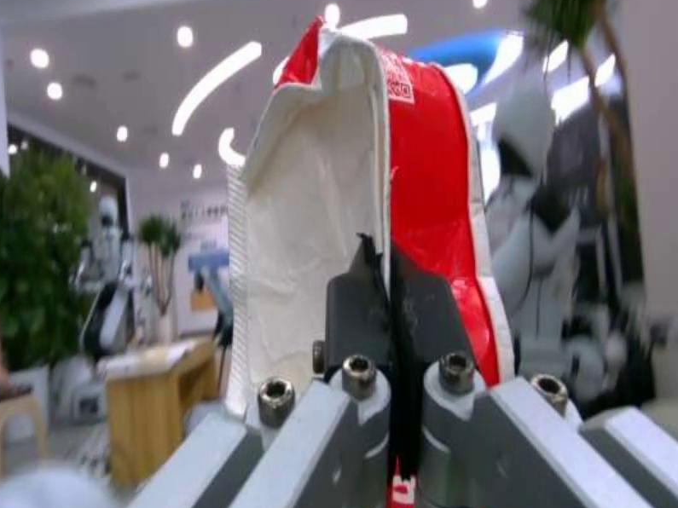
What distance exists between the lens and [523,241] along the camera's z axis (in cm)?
107.4

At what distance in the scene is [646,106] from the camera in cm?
161.1

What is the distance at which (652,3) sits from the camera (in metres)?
1.539

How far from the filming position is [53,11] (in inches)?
147.26

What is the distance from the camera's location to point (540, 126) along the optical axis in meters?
1.153

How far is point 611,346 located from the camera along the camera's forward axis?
1043 millimetres

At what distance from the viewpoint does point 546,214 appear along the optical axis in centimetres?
106.5
